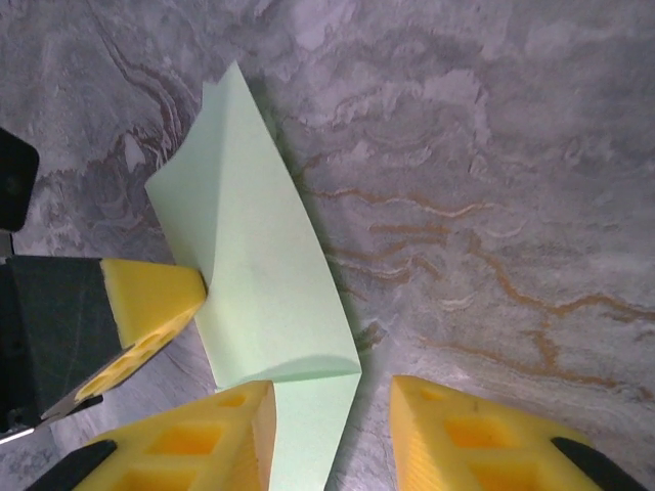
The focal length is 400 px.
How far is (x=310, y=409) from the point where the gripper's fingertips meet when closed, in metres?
0.056

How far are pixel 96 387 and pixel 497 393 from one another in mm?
149

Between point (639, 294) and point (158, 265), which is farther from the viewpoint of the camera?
point (158, 265)

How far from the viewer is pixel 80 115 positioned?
0.757ft

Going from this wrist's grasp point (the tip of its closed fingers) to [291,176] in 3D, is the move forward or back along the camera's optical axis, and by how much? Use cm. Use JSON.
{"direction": "forward", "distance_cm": 3.1}

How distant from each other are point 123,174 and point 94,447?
0.176m

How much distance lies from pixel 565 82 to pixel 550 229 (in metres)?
0.027

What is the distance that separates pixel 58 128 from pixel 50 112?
0.60 inches

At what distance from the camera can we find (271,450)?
0.296 feet

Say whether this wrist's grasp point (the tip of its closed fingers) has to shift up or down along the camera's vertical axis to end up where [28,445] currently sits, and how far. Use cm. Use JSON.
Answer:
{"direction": "down", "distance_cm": 24.9}

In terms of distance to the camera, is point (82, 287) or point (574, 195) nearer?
point (574, 195)

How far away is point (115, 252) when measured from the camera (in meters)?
0.242

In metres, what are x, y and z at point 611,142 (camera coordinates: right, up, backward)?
(0.049, 0.018, -0.069)

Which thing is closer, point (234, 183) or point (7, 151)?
point (234, 183)

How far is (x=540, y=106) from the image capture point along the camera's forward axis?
75 mm

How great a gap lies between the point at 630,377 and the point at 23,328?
18.1 centimetres

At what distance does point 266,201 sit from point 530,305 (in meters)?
0.085

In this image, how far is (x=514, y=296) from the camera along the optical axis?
0.086m

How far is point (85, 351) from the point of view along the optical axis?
142 mm

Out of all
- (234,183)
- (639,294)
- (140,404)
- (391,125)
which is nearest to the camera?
(639,294)

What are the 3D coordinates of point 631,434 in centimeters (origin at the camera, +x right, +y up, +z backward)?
(5.9, -3.6, -7.7)

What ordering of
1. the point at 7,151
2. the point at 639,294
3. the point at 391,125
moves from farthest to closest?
the point at 7,151
the point at 391,125
the point at 639,294

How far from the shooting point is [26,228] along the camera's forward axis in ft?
1.307

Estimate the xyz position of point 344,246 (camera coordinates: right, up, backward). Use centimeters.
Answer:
(0.4, 0.0, -11.6)

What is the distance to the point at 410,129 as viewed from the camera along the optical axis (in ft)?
0.307

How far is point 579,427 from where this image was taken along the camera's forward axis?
8.3 cm

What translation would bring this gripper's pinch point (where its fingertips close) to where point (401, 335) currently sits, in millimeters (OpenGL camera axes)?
(19, 11, -16)
